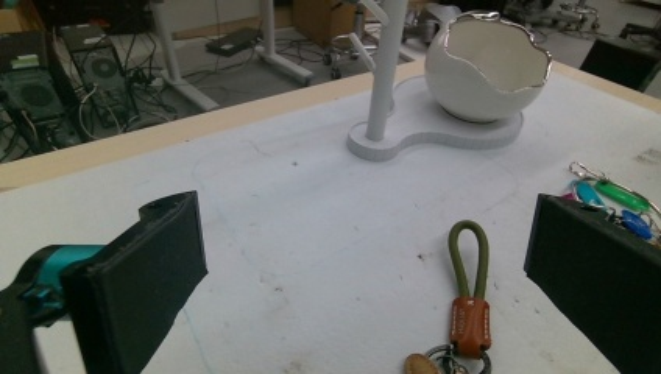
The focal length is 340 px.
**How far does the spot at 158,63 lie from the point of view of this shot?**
Depth: 1.80 m.

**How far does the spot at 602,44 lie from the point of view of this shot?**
Depth: 1.61 m.

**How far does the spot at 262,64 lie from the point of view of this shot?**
Depth: 2.08 m.

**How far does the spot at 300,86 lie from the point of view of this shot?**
Depth: 1.87 m.

